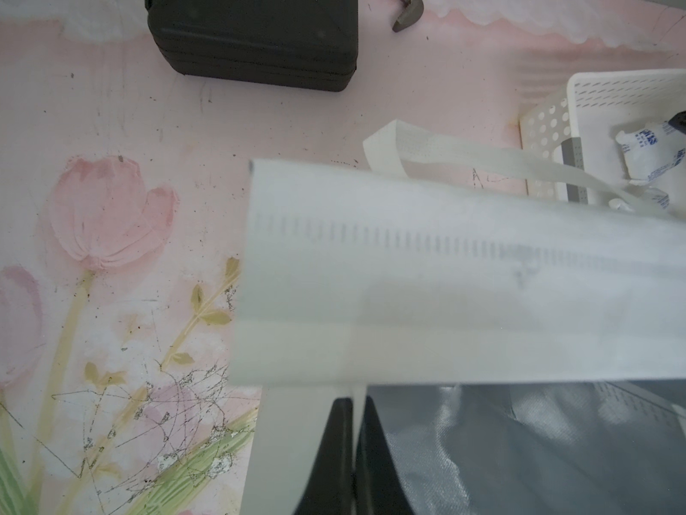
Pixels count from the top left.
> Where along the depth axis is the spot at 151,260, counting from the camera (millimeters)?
Looks like 300 millimeters.
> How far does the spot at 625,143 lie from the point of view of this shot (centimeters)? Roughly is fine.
Estimated at 41 centimeters.
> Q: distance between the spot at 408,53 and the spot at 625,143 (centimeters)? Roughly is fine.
Around 35 centimeters, point to point.
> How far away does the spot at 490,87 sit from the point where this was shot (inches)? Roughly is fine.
Approximately 15 inches.
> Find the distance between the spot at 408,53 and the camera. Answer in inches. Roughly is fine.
Somewhere near 14 inches.
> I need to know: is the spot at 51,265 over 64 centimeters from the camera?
No.
